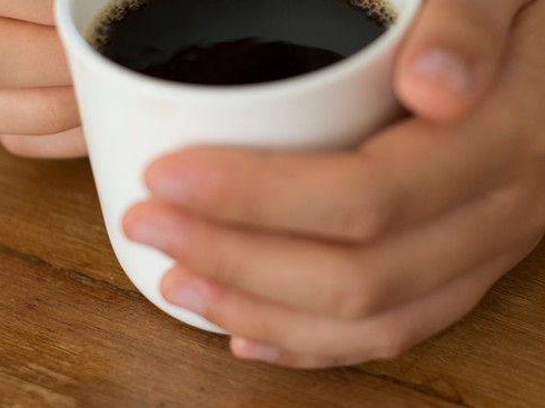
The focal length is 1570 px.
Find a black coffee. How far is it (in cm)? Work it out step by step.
Position in the image: (241, 19)
Endpoints: (86, 35), (393, 8)
Span in pixels = √((393 - 86)² + (35 - 8)²) = 308 px
Real span ≈ 7.7 cm
Depth = focal length × real span / span in pixels = 1570 × 7.7 / 308 = 39.2 cm
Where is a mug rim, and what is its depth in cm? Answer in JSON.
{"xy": [247, 89], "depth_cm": 33.2}
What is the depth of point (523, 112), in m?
0.362
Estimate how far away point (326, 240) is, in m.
0.353
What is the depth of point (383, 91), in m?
0.347
